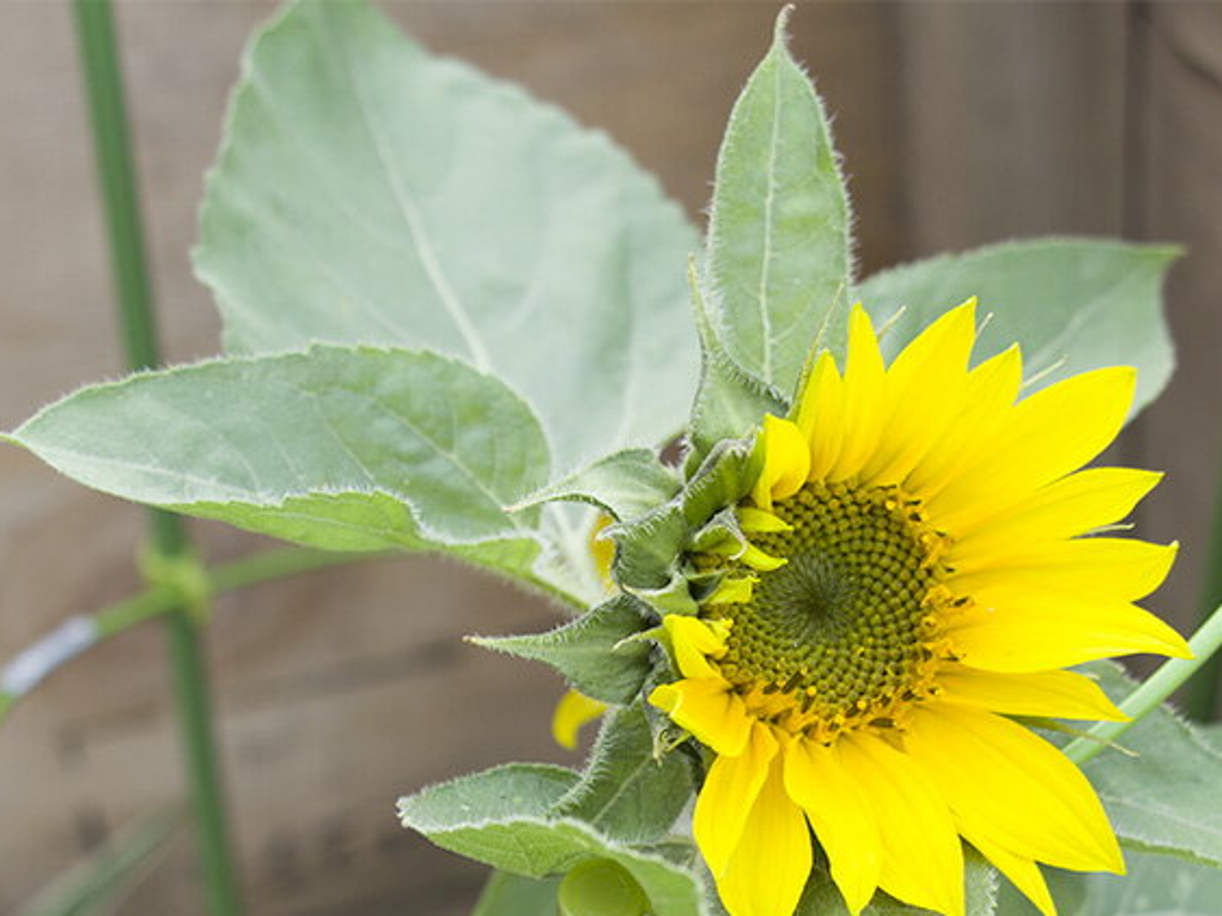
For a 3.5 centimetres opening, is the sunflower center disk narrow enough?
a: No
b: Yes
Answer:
a
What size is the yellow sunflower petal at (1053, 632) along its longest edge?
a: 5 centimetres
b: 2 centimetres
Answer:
a
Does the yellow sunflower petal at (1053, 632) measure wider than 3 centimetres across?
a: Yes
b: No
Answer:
b
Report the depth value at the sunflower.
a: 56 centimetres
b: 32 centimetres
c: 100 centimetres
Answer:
a
